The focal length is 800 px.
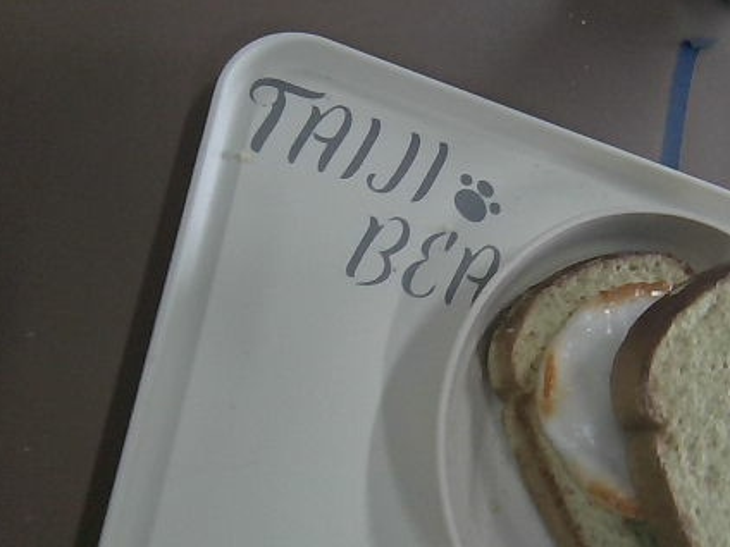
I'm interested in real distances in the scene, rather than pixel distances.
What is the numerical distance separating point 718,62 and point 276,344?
0.26 meters

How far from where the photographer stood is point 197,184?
281mm

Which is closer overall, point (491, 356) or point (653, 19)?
point (491, 356)

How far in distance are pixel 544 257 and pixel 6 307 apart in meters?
0.19

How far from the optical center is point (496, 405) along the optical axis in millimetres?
288

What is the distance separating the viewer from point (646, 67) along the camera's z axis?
14.39 inches

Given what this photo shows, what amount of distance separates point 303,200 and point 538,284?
92 millimetres

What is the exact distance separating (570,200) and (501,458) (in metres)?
0.11

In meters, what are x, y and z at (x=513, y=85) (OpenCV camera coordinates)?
(0.062, -0.079, 0.337)

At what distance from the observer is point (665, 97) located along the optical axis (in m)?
0.36

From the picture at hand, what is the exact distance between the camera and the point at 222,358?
0.905 ft

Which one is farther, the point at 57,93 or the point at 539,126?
the point at 539,126

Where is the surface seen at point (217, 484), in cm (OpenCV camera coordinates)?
(-4.9, 7.0, 26.4)

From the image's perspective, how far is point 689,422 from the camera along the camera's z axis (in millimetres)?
262

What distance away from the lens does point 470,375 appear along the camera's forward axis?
289mm

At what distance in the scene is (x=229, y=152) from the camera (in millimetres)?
288

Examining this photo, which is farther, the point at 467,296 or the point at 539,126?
the point at 539,126

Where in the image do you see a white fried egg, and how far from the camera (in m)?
(589, 399), 0.276 m
